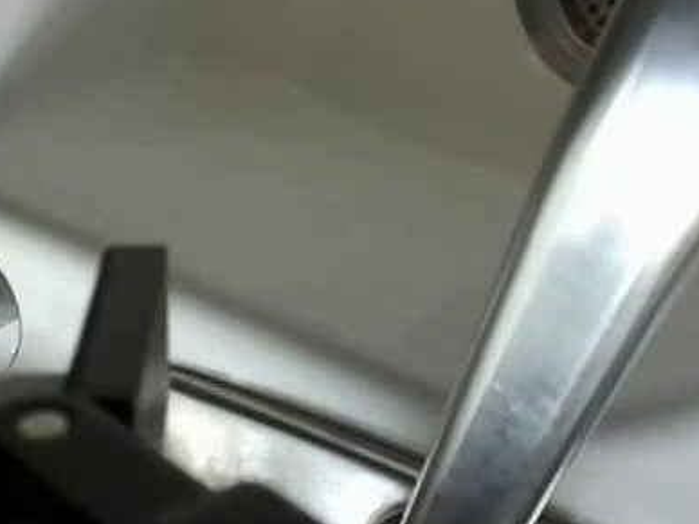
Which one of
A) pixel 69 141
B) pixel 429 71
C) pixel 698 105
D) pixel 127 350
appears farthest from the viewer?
pixel 429 71

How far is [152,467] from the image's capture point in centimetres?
10.9

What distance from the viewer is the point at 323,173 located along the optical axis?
565 millimetres

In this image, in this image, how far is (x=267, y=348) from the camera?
43.9cm

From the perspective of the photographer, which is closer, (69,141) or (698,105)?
(698,105)

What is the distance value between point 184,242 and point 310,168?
11.2 cm

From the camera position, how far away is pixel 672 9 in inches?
6.92

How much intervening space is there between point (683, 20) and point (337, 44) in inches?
17.58

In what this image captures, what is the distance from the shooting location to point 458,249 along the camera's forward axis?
1.741 feet

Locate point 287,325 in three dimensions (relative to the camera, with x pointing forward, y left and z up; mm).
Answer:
(440, 21, -21)

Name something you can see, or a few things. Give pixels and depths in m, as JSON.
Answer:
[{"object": "spout", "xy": [624, 222], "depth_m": 0.201}]

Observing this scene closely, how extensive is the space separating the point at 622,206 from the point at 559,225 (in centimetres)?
1.3

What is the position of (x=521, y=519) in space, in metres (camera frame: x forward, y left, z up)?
(0.298, -0.037, -0.056)

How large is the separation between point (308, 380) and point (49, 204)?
0.119 metres

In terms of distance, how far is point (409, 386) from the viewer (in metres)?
0.428

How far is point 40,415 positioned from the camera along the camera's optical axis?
11.5 centimetres

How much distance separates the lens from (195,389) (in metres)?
0.448

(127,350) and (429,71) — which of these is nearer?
(127,350)
